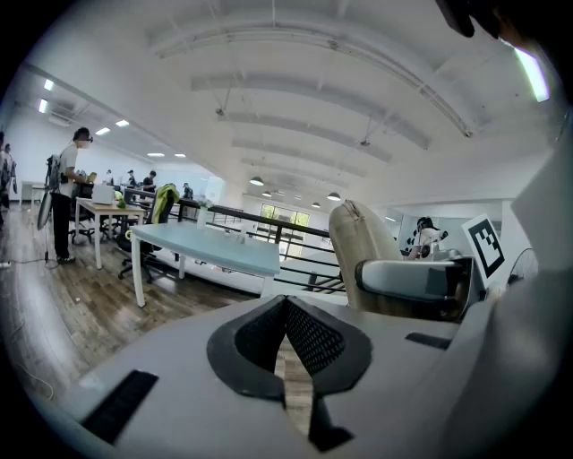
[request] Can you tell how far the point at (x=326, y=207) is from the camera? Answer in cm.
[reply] 723.5 cm
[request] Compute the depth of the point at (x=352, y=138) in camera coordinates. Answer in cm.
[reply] 324.1 cm
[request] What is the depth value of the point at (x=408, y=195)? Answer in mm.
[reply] 3143 mm
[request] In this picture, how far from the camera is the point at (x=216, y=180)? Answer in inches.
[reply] 211.1 in
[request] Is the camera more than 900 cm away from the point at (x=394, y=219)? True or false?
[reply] False
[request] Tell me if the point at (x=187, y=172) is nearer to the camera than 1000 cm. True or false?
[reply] True
